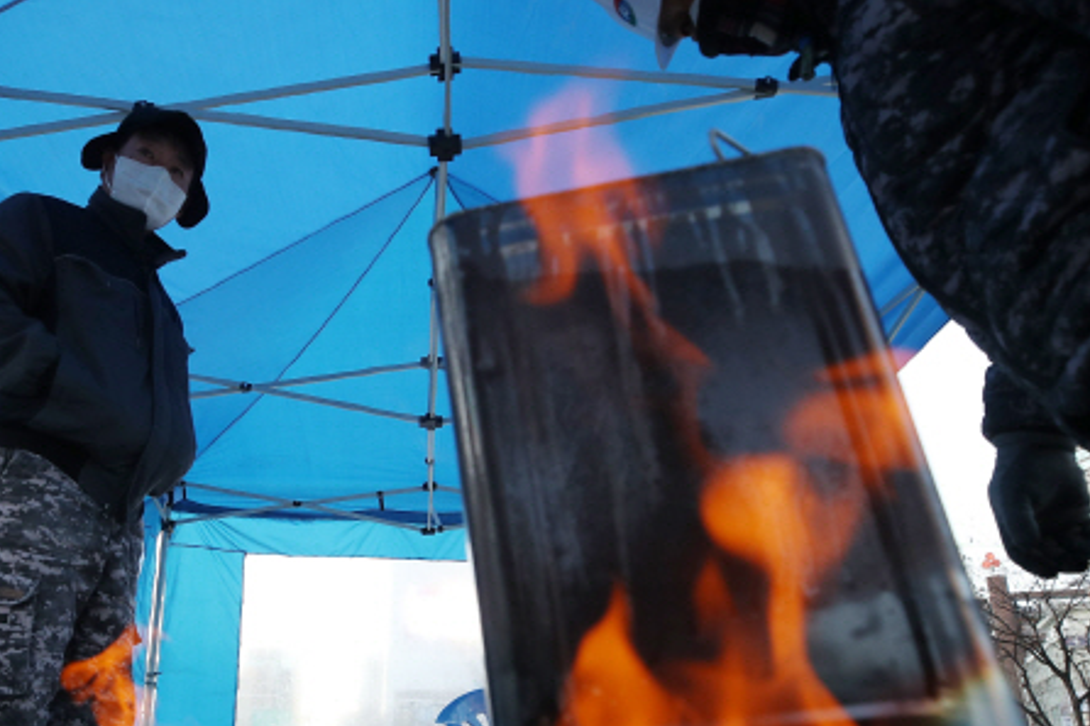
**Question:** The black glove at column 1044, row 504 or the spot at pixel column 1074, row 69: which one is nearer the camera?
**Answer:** The spot at pixel column 1074, row 69.

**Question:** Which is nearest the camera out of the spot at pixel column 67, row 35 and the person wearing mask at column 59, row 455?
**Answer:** The person wearing mask at column 59, row 455.

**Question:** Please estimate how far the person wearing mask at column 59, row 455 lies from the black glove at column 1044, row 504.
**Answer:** 160.6 cm.

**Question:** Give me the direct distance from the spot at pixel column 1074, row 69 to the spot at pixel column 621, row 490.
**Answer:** 60.2 cm.

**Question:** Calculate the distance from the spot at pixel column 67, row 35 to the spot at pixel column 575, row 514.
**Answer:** 256.7 cm.

